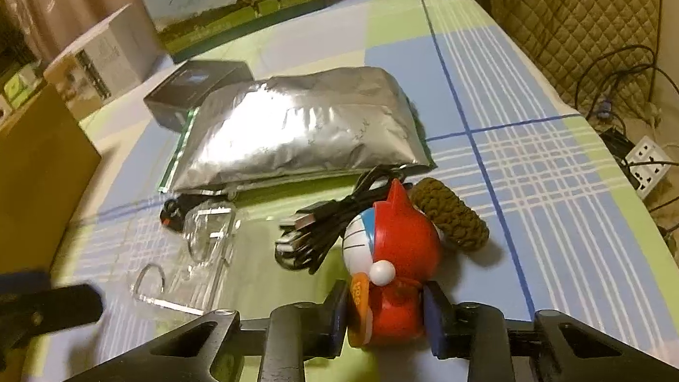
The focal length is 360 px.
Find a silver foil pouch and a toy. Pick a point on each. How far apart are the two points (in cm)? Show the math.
Silver foil pouch: pixel (336, 122), depth ≈ 23.2 cm
Toy: pixel (390, 242), depth ≈ 13.6 cm
Difference in the image plane ≈ 7.6 cm
Depth difference = 23.2 − 13.6 = 9.6 cm
Total distance = √(difference in the image plane² + depth difference²) = √(7.6² + 9.6²) = 12.2 cm
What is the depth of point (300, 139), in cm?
23.0
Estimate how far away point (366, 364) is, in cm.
16.4
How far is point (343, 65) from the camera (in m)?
0.362
